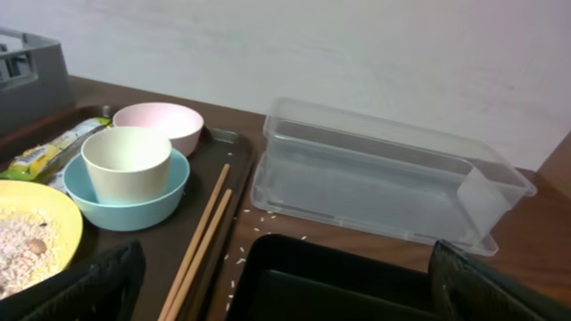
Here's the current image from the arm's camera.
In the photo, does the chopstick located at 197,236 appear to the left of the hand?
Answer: Yes
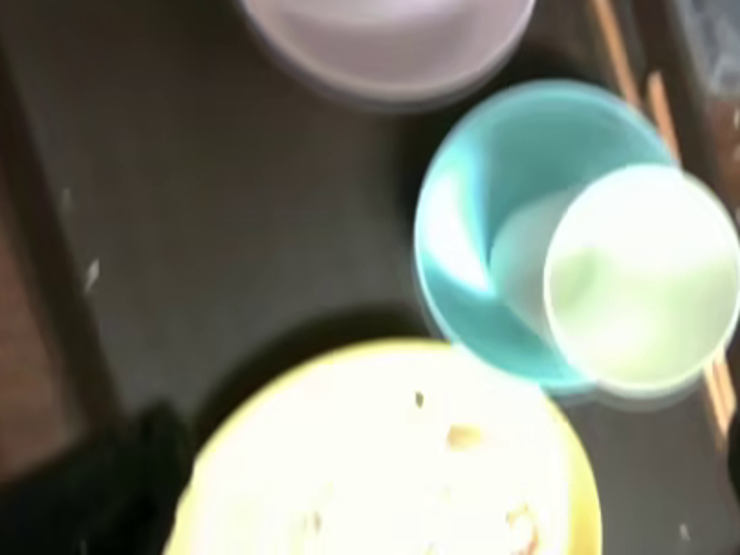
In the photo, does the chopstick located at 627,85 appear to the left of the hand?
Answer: No
